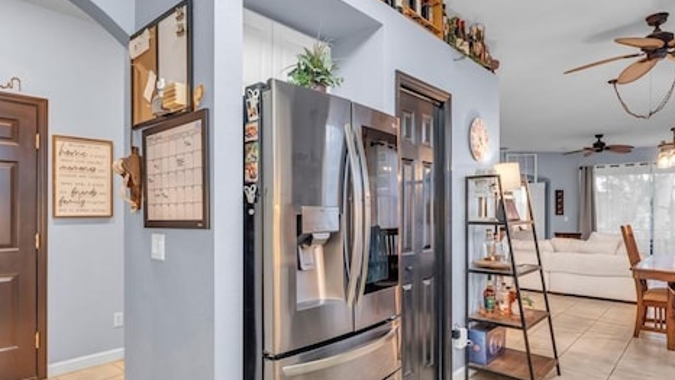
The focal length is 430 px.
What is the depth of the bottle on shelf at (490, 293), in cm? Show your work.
Endpoints: (489, 277), (491, 312)
Actual size ≈ 27.4 cm
Size in the image = √((491 - 489)² + (312 - 277)²) = 35 px
Depth = focal length × actual size / size in the image = 430 × 27.4 / 35 = 336.6 cm
